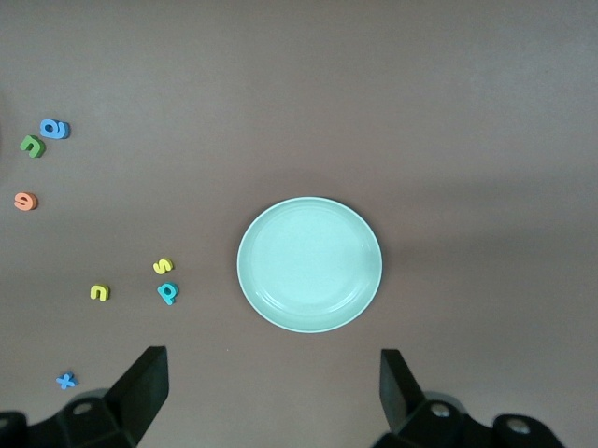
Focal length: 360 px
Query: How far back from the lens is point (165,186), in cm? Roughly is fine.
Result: 50 cm
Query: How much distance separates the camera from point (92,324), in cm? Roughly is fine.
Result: 56 cm
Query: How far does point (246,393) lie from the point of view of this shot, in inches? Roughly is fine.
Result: 23 in
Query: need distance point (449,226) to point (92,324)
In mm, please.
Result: 556 mm
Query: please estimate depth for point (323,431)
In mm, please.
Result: 592 mm
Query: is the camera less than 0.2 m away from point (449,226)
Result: no
